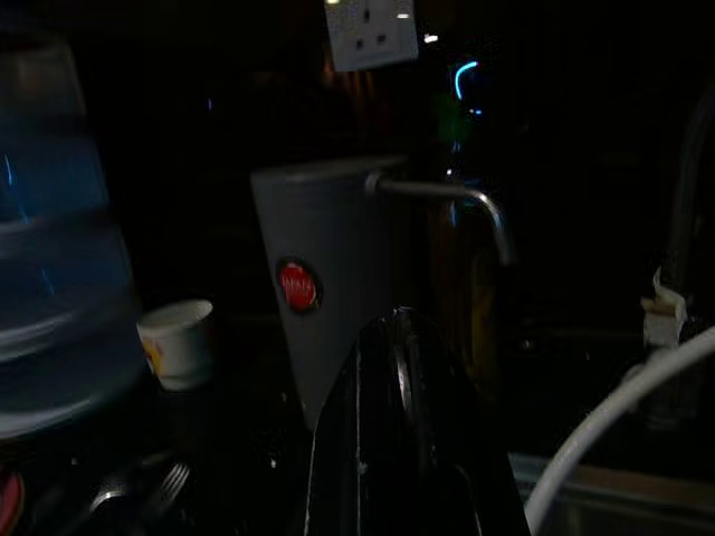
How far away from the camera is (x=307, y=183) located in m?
0.32

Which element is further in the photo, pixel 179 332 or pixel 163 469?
pixel 179 332

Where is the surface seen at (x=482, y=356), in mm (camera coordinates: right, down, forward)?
(109, 86, 393)

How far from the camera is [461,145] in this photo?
0.36 m

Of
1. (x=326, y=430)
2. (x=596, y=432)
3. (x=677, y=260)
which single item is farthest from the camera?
(x=677, y=260)

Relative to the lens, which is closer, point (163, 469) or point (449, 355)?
point (449, 355)

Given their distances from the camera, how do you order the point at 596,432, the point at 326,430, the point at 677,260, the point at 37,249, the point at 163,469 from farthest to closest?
the point at 37,249 → the point at 163,469 → the point at 677,260 → the point at 596,432 → the point at 326,430

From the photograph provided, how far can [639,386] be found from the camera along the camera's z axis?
9.84 inches

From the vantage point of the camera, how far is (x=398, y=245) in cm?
34.5

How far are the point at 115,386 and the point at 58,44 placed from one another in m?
0.38

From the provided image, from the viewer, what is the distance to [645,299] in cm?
34.8

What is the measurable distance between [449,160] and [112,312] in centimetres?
41.4

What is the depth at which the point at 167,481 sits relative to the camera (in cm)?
37.3

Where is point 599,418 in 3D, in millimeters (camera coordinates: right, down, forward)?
(137, 91, 253)

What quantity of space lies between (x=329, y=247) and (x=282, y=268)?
0.05m

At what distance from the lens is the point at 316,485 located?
63mm

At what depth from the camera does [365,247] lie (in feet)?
1.09

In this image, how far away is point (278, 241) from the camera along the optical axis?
0.35 metres

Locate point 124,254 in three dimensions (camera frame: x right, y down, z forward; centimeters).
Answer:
(-29.2, -0.6, 55.8)

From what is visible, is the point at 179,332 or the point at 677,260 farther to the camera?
the point at 179,332

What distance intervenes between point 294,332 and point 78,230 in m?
0.30

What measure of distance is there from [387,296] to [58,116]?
0.41 m

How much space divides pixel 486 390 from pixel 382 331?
1.161 ft
